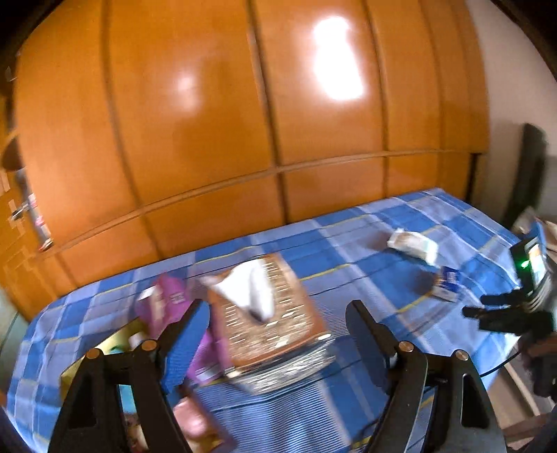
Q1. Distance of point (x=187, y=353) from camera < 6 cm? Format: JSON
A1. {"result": false}

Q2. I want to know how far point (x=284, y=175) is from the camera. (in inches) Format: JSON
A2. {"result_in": 22.1}

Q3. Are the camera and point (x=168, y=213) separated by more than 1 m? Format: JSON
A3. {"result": false}

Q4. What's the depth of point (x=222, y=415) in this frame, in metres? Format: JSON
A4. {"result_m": 0.211}

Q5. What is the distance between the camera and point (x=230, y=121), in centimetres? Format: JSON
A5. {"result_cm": 44.6}

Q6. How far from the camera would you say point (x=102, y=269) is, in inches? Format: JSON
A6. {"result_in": 20.1}

